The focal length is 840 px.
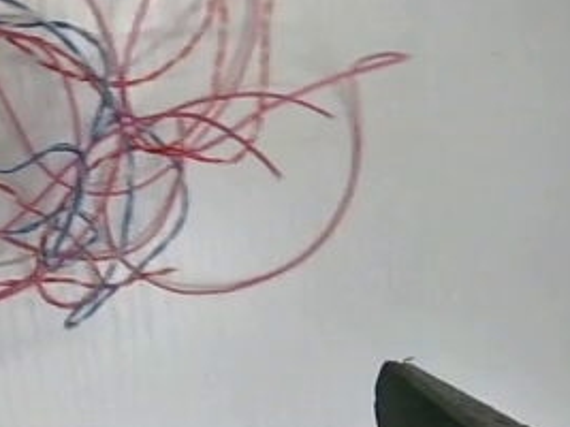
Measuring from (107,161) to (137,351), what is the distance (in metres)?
0.065

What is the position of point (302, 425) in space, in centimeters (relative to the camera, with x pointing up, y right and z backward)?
(-7.9, 0.5, -31.3)

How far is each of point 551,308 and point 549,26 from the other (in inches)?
4.32

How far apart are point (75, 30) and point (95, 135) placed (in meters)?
0.030

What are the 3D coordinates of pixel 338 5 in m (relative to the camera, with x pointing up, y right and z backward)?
(0.064, 0.014, -0.275)

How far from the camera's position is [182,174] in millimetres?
263

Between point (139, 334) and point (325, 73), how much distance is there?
10.2 centimetres

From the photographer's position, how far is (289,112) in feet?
0.904

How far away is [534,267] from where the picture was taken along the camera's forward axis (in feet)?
1.127

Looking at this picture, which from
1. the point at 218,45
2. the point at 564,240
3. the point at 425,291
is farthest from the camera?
the point at 564,240

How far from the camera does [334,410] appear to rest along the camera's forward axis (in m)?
0.318

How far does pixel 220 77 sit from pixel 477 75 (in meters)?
0.095

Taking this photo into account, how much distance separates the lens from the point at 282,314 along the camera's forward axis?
295 millimetres

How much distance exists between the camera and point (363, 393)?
0.322m

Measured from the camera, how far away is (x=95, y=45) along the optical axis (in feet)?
0.786

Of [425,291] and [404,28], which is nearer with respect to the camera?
[404,28]

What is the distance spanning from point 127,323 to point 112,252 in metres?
0.025

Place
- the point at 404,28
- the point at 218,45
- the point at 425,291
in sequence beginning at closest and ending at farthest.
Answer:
the point at 218,45
the point at 404,28
the point at 425,291

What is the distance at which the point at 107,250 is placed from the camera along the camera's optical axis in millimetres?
257

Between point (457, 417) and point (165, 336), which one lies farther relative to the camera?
point (165, 336)

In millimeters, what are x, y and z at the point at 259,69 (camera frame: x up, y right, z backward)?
(44, -10, -267)

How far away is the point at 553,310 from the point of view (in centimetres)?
35.5

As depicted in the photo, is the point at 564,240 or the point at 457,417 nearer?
the point at 457,417
